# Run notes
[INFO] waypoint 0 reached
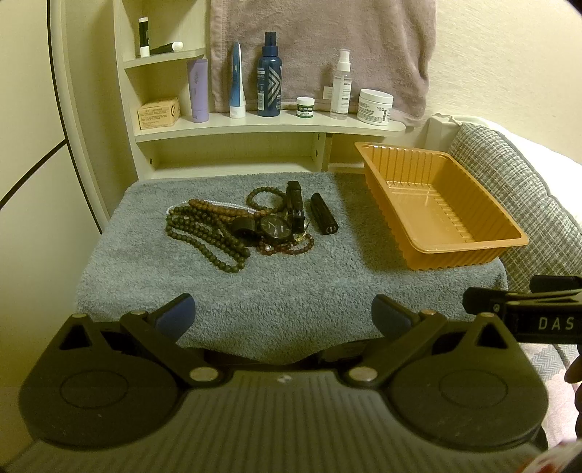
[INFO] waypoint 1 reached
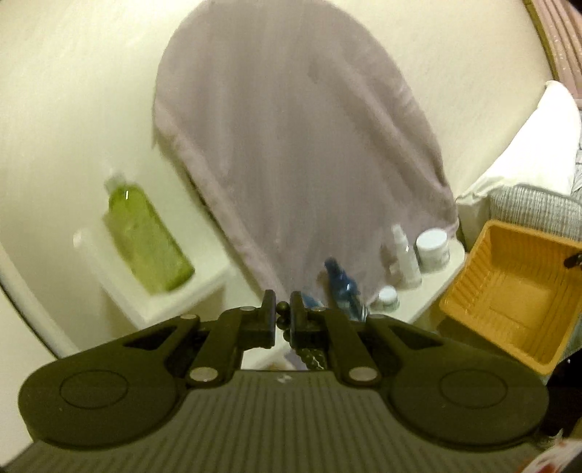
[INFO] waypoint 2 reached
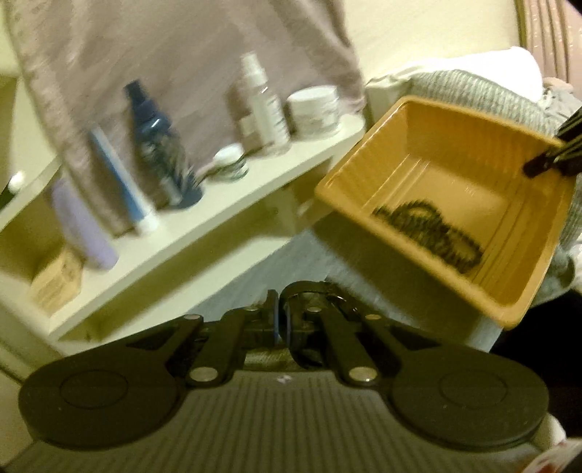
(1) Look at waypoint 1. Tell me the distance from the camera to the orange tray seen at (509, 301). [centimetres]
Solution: The depth at the orange tray seen at (509, 301) is 35.9 centimeters.
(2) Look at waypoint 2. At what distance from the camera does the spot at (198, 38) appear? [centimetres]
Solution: The spot at (198, 38) sits 23.3 centimeters from the camera.
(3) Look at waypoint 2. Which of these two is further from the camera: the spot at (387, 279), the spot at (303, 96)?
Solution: As for the spot at (387, 279) and the spot at (303, 96), the farther away is the spot at (303, 96).
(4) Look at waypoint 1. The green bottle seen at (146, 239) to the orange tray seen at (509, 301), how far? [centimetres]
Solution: Measured in 3D, the distance from the green bottle seen at (146, 239) to the orange tray seen at (509, 301) is 59.5 centimeters.
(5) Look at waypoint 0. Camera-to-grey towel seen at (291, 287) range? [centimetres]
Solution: The grey towel seen at (291, 287) appears at a camera distance of 28.0 centimeters.
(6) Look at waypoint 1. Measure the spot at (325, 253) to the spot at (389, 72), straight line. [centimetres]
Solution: Straight-line distance, the spot at (325, 253) to the spot at (389, 72): 33.6 centimeters.
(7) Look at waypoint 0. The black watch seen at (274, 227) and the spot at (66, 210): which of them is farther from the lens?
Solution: Comparing the black watch seen at (274, 227) with the spot at (66, 210), the object at greater depth is the spot at (66, 210).
